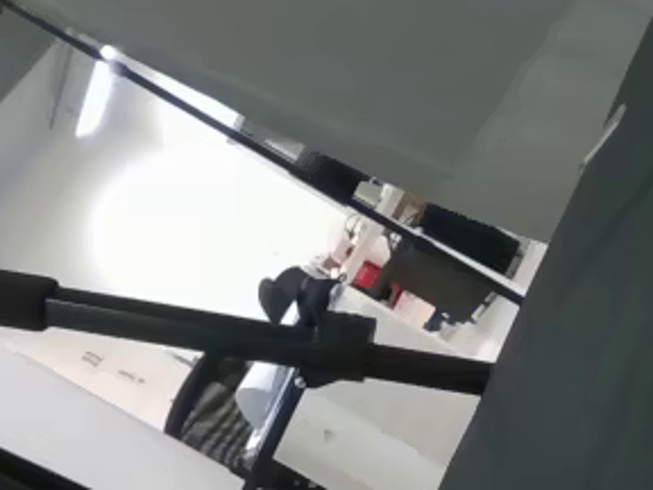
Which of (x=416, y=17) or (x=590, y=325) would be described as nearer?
(x=590, y=325)

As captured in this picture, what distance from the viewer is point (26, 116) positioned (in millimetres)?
6846

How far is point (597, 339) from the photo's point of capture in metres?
0.496

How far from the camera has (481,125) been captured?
1.334 meters

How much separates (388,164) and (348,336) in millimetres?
710

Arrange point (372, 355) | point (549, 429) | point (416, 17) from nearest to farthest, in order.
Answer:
point (549, 429), point (372, 355), point (416, 17)

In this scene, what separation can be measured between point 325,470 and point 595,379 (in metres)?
2.227

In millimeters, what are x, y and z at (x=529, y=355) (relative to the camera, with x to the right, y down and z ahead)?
(90, 49, 608)

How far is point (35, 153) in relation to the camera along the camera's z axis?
269.54 inches

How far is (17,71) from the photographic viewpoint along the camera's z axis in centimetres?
687.1

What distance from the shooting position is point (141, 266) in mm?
6794

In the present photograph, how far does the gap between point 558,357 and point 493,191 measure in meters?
0.849

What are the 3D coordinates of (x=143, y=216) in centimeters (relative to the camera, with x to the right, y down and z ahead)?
(-88.1, -13.7, 679.5)

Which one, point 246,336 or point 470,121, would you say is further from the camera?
point 470,121

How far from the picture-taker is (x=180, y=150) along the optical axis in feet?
22.211

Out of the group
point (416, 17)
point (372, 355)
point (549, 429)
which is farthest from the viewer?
point (416, 17)

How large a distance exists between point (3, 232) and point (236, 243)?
44.34 inches

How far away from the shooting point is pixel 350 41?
1330 mm

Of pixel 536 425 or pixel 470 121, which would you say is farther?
pixel 470 121

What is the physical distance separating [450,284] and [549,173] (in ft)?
14.155

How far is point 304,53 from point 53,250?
5.631 metres

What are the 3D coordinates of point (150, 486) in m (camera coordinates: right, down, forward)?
(-0.296, 0.410, 2.372)

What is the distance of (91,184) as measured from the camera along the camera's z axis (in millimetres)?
6826
